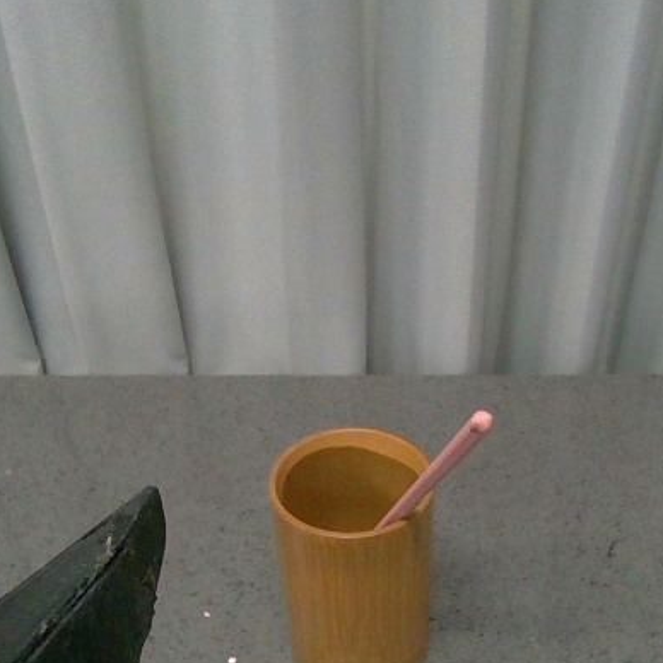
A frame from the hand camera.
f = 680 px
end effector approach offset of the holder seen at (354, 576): 14.9cm
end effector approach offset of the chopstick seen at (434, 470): 13.9cm
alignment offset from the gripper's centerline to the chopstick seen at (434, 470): right by 1.6cm, down by 10.9cm
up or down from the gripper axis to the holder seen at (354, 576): down
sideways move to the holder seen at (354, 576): left by 1.8cm
